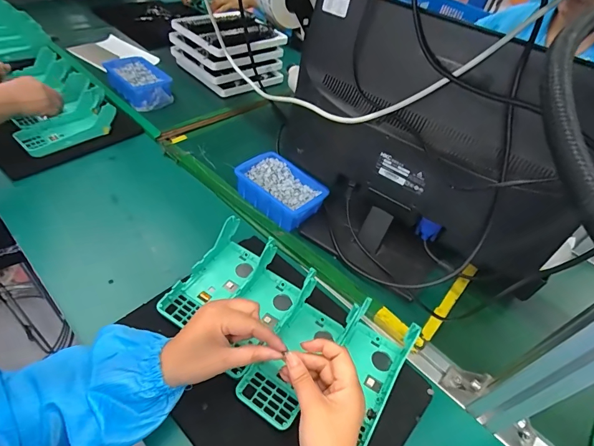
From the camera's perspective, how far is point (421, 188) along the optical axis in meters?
0.50

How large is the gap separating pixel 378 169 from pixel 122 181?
46.0 cm

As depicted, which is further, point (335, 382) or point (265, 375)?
point (265, 375)

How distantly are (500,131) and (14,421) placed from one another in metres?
0.60

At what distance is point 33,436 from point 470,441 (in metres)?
0.48

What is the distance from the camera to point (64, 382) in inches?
14.23

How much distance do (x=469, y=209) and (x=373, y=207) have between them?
0.14 meters

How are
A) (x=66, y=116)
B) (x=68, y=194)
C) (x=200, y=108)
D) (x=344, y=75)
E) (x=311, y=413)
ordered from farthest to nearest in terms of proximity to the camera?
(x=200, y=108)
(x=66, y=116)
(x=68, y=194)
(x=344, y=75)
(x=311, y=413)

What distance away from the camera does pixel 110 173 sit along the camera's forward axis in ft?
2.17

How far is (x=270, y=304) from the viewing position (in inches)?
19.75

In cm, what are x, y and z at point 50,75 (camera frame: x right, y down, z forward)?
(-56.3, -33.7, 81.1)

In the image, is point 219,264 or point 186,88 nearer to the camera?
point 219,264

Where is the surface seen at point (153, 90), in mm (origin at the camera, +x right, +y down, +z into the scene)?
(-320, -296, 793)

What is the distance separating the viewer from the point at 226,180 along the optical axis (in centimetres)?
67.5

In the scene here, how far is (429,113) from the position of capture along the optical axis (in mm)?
468

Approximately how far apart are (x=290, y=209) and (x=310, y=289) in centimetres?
14.9

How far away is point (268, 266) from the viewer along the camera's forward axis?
53.1cm

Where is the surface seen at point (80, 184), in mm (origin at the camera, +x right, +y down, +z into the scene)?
(-390, -70, 638)

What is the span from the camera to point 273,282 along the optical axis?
20.55 inches

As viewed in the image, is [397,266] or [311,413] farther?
[397,266]

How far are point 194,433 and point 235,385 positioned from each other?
0.06 meters

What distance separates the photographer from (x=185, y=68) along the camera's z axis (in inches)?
36.27

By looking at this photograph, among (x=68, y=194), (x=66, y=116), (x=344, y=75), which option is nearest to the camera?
(x=344, y=75)
